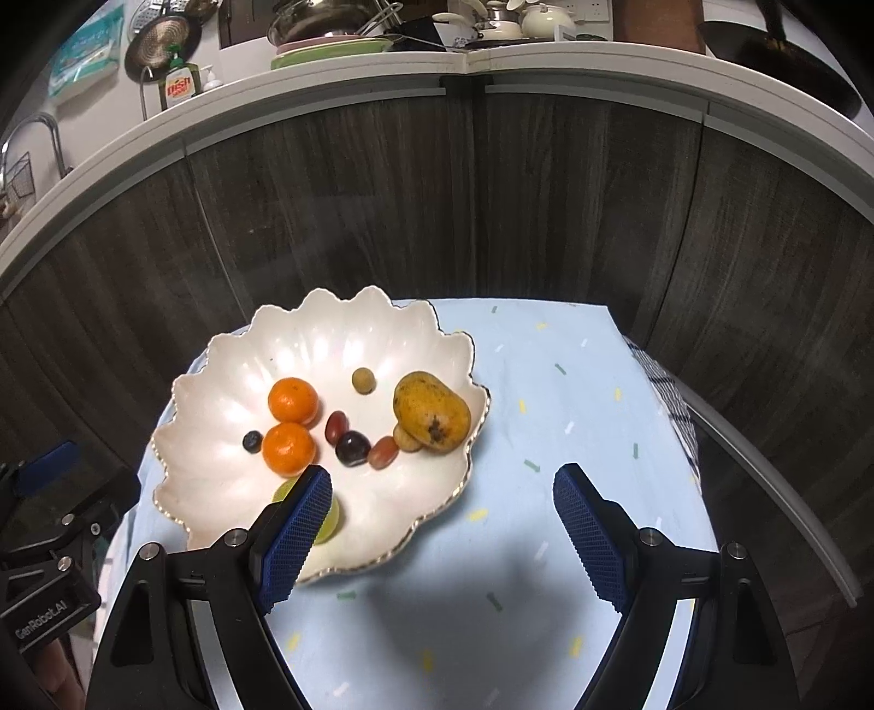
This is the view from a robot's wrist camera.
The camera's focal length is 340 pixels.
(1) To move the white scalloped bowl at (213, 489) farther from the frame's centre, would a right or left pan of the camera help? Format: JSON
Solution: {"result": "right"}
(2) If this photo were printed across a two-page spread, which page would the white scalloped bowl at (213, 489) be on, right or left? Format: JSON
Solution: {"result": "left"}
